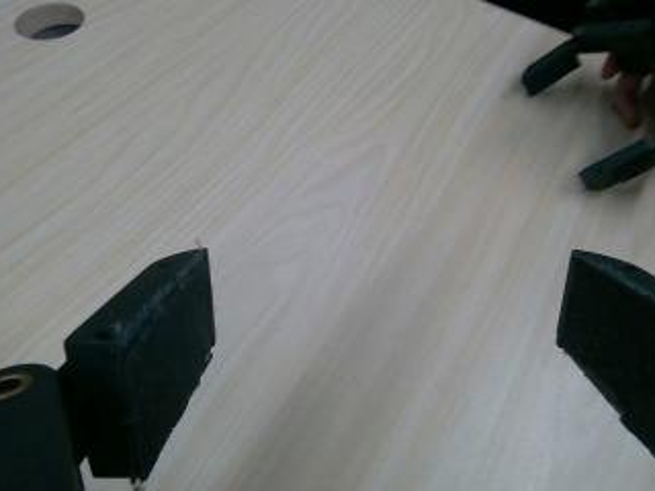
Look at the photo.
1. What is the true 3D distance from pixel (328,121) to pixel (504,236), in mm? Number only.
140
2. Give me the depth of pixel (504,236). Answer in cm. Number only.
26.4
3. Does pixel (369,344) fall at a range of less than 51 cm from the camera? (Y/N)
Y
